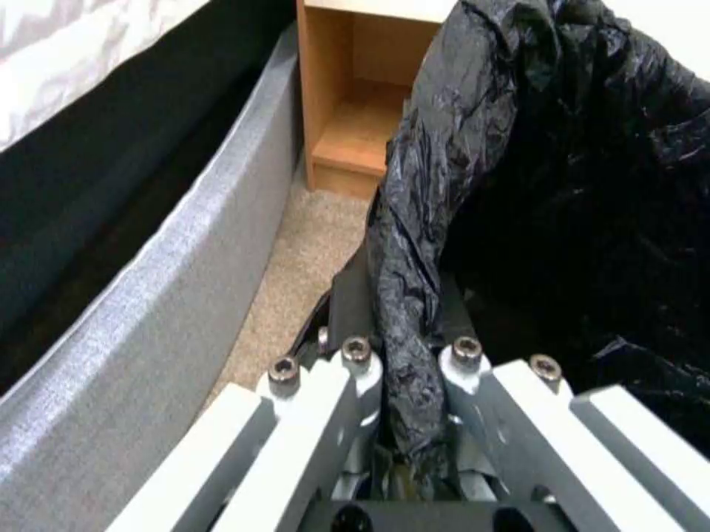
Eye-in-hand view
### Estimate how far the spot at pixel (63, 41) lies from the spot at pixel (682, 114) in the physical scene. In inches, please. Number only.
15.0

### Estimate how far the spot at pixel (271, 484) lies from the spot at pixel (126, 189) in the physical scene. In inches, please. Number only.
15.6

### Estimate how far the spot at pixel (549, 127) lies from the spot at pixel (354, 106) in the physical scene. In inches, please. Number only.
28.5

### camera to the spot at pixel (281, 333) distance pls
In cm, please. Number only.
55.4

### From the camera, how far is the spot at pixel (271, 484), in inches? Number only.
2.5

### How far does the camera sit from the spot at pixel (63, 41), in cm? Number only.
26.4

